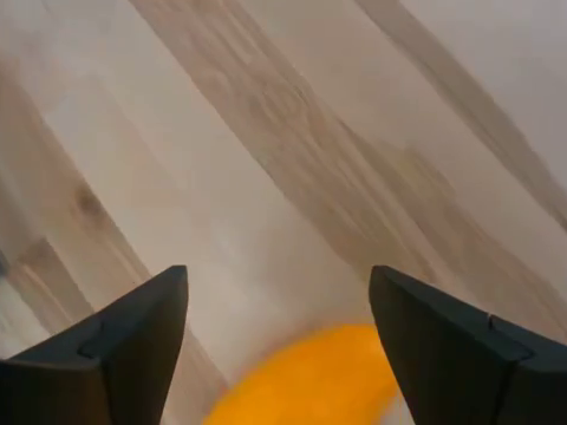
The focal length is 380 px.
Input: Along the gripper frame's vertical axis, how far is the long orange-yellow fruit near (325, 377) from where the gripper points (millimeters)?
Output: 58 millimeters down.
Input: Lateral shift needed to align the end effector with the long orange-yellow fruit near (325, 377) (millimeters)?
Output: 20 millimeters right.
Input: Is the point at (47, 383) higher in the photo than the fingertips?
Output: No.
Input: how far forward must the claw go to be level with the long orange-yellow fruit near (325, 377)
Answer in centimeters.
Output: Around 2.6 centimeters.
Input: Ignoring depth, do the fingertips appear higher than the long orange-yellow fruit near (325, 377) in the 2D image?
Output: Yes.
